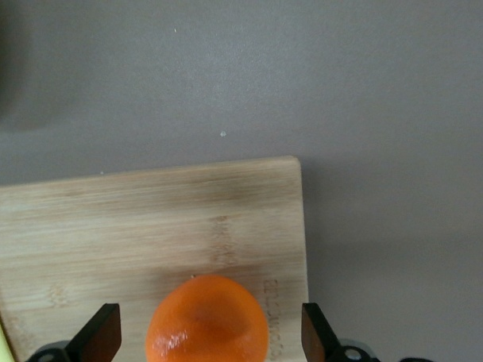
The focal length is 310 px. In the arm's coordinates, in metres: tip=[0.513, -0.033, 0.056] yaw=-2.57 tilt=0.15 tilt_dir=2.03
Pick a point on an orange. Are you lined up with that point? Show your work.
Orange: pixel (206, 325)
Spot straight below the gripper: (212, 309)
Gap right in the image ~ -0.002 m
Gap up in the image ~ -0.006 m
Image right, in the arm's axes = (cos(yaw), sin(yaw)) = (cos(-2.57), sin(-2.57)) = (-0.841, -0.541)
Image up, in the arm's axes = (-sin(yaw), cos(yaw)) = (0.541, -0.841)
Move = gap right * image right + gap up * image up = -0.002 * (-0.841, -0.541) + (-0.006) * (0.541, -0.841) = (-0.002, 0.006) m
Target = tip + move = (0.513, -0.033) + (-0.002, 0.006) = (0.511, -0.027) m
Distance to move = sqrt((-0.002)**2 + 0.006**2) = 0.006 m
Lined up (within 0.02 m)? 0.006 < 0.02, so yes
